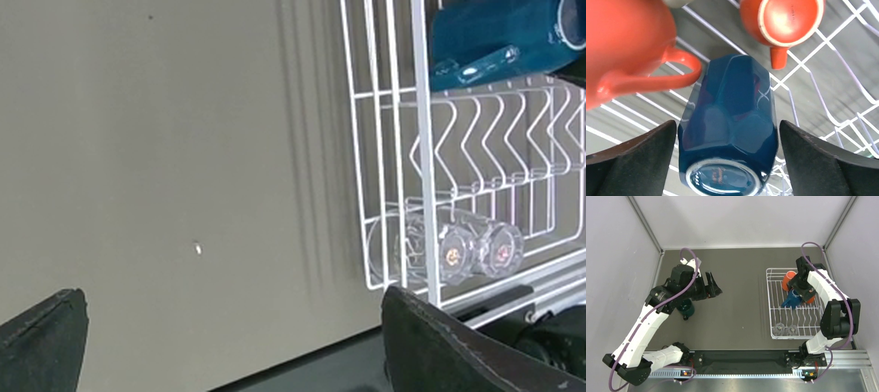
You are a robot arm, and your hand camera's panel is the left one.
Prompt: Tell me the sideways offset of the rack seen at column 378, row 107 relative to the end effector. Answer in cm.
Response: 12.9 centimeters right

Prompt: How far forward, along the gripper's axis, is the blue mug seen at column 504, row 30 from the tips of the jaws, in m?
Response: ~0.337 meters

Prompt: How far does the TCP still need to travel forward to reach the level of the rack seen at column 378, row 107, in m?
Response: ~0.336 meters

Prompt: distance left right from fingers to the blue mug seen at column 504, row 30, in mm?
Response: 216 millimeters right

